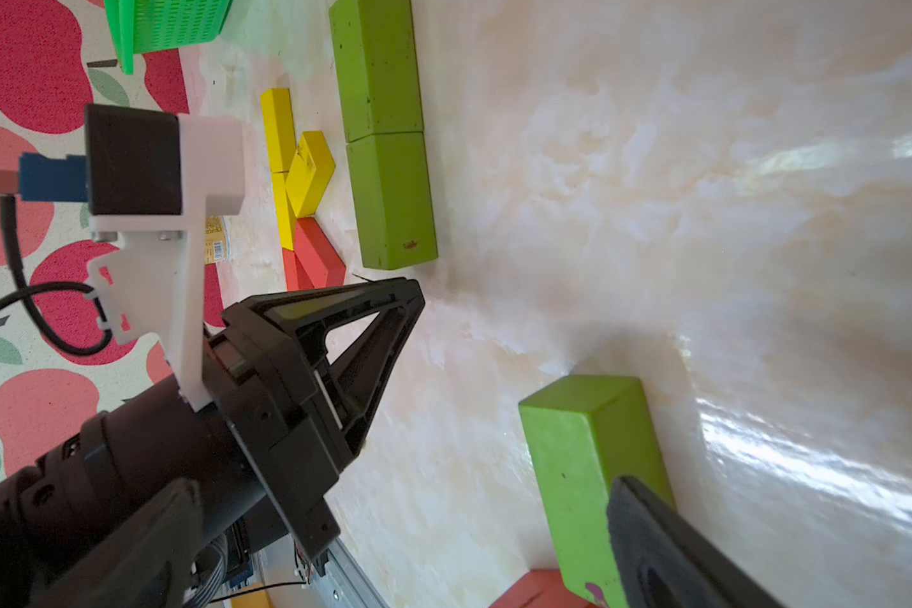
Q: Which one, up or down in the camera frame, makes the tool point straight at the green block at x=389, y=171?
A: Up from the camera's view.
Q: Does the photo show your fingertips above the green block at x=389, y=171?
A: Nope.
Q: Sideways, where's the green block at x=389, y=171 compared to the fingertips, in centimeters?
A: Best guess: 0.5 cm to the left.
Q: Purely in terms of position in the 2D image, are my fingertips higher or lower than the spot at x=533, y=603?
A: The fingertips are higher in the 2D image.
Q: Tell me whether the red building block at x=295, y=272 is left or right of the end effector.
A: Confirmed: left.
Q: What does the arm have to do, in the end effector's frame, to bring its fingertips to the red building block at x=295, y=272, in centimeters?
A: Move the gripper 8.7 cm to the left, 7.9 cm down and 25.4 cm forward.
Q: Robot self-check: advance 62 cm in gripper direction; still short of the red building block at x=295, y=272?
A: nope
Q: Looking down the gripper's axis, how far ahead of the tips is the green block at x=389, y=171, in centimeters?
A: 13.9 cm forward.
